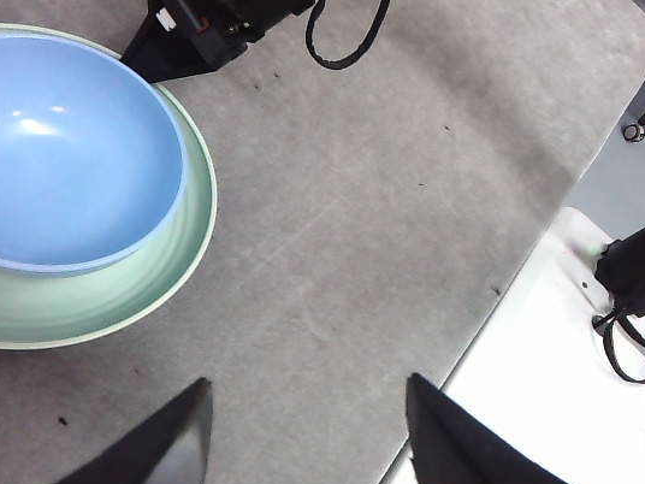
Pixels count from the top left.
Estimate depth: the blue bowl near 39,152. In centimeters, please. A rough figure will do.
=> Close to 30 cm.
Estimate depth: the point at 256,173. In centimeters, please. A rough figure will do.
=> Close to 39 cm.
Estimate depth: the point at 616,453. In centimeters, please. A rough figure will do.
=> Close to 41 cm.
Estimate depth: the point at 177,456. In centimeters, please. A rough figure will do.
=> Close to 9 cm.
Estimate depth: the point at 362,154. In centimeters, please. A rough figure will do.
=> Close to 45 cm.
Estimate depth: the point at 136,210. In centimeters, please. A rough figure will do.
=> Close to 30 cm.
